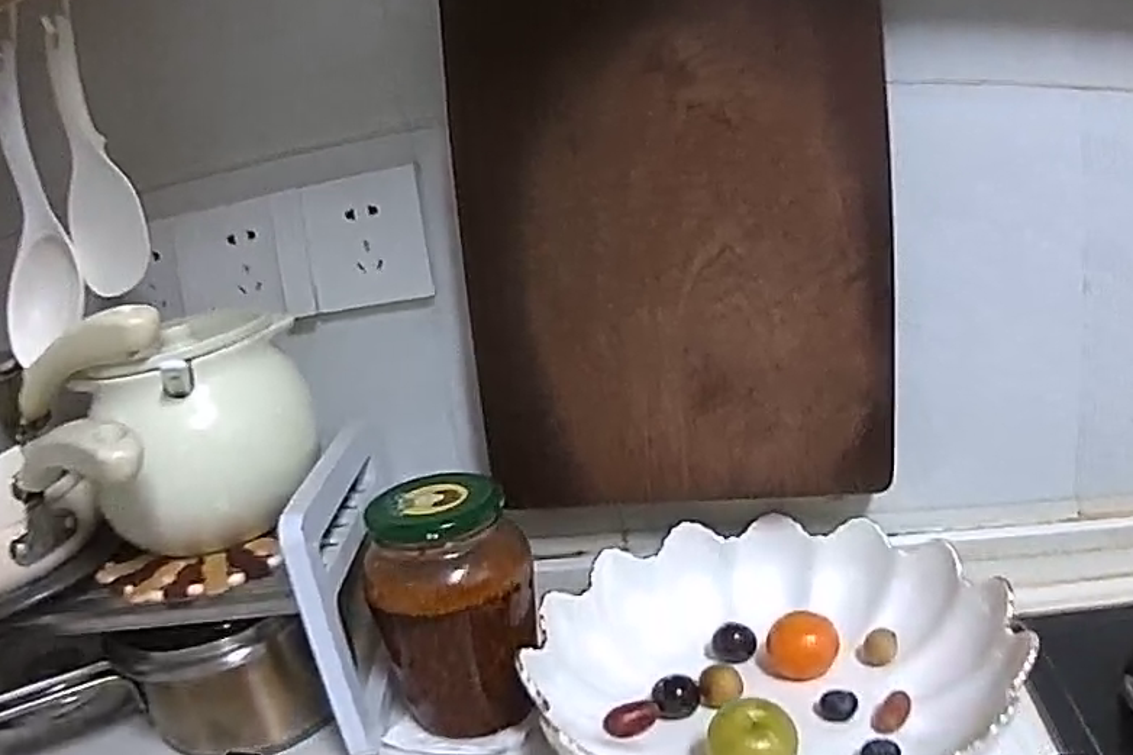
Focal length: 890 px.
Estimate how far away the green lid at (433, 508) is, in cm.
49.9
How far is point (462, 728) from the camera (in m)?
0.515
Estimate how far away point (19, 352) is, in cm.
45.7
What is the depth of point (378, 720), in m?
0.509
